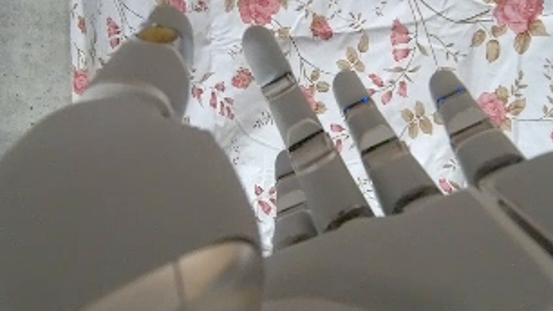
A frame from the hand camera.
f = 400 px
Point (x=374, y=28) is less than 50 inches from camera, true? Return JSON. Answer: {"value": true}
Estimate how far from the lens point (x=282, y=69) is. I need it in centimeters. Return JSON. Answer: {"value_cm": 14.7}
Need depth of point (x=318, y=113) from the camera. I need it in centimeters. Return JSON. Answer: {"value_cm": 64.8}
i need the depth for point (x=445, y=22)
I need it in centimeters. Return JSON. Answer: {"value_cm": 52.8}
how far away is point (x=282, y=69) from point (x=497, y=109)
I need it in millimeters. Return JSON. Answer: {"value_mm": 467}
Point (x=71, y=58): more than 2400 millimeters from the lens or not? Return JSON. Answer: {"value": false}
